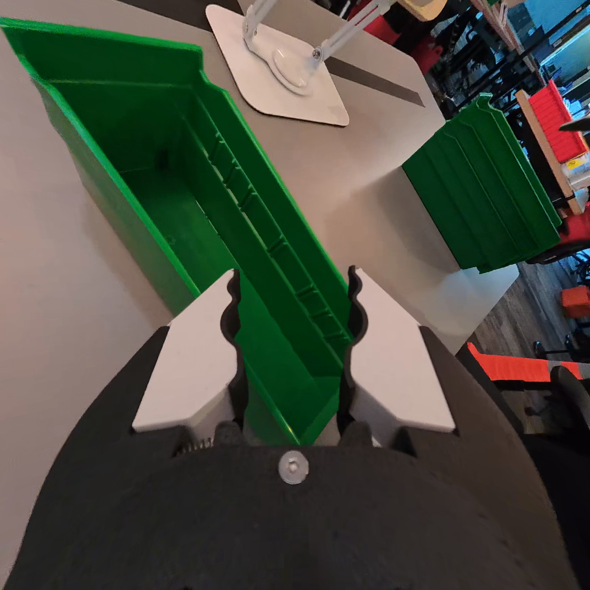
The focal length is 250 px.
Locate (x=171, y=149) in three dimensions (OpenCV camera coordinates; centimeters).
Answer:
(-11.3, -13.3, 22.7)

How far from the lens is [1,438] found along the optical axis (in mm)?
145

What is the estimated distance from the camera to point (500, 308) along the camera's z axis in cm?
243.3

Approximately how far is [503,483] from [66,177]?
0.984ft

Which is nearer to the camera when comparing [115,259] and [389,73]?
[115,259]

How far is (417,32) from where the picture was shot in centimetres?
251.7

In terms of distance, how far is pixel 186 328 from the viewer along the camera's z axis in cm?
8.9

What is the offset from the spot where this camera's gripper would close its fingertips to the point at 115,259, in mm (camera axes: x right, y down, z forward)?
(-145, -13, 49)

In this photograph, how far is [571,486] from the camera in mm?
316

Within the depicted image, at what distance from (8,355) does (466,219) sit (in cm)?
64.8

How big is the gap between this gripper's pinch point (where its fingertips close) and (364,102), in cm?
55.3

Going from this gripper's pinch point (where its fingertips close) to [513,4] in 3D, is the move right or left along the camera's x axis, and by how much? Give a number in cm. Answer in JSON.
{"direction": "right", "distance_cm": 210.7}

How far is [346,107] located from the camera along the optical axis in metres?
0.472

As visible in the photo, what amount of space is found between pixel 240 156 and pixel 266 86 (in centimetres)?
25.4

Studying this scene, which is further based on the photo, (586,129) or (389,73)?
(389,73)

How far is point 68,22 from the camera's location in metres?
0.233

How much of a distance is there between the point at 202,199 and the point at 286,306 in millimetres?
134

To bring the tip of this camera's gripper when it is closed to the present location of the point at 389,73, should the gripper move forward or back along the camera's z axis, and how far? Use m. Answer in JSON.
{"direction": "forward", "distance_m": 0.486}

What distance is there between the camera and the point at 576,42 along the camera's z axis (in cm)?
435.6

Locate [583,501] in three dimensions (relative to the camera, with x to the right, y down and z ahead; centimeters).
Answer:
(34.5, 24.8, 29.7)

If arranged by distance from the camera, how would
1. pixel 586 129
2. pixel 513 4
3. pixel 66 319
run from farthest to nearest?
pixel 513 4
pixel 586 129
pixel 66 319

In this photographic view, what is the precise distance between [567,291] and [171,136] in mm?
5725

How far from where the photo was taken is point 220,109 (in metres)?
0.184

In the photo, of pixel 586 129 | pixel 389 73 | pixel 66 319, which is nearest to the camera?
pixel 66 319

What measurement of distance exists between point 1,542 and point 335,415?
246 millimetres

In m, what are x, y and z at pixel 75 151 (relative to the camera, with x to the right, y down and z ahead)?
(-0.131, -0.086, 0.148)

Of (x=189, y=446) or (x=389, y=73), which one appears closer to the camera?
(x=189, y=446)
